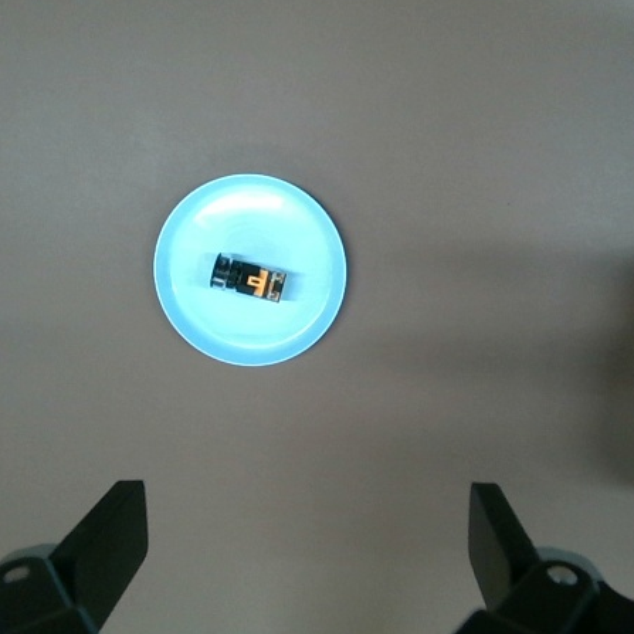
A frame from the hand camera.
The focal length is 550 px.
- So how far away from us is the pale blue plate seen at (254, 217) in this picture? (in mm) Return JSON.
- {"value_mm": 532}
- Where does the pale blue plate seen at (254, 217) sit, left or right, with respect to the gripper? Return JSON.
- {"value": "left"}
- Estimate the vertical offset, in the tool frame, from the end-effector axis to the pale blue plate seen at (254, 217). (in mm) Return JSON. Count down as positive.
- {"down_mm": -114}
